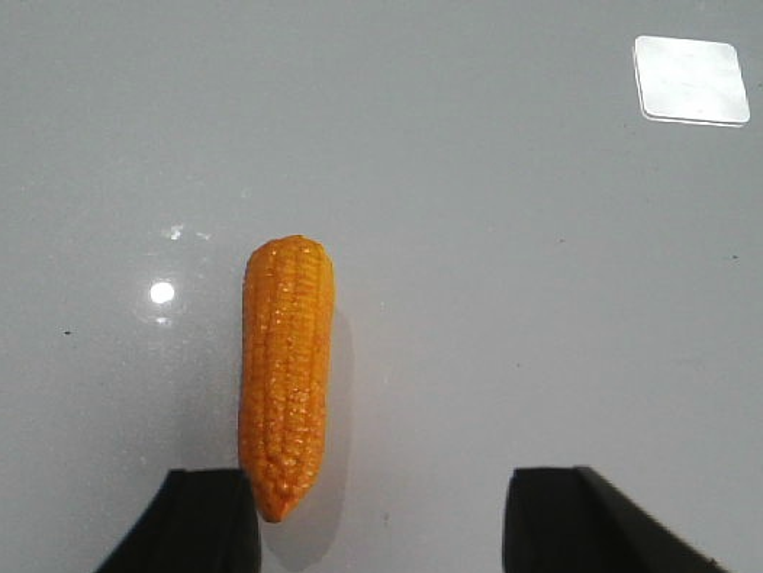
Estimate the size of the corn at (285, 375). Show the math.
Physical size ≈ 13.3 cm
Endpoints: (279, 520), (291, 237)
Size in the image = √((291 - 279)² + (520 - 237)²) = 283 px
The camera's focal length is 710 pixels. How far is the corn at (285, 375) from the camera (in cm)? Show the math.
Distance from the camera = focal length · physical size / size in the image = 710 · 13.3 / 283 = 33.4 cm
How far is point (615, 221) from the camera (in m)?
0.42
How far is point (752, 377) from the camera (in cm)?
37.7
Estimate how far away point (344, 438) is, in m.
0.35
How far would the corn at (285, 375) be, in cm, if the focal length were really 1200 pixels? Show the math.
Distance from the camera = focal length · physical size / size in the image = 1200 · 13.3 / 283 = 56.4 cm
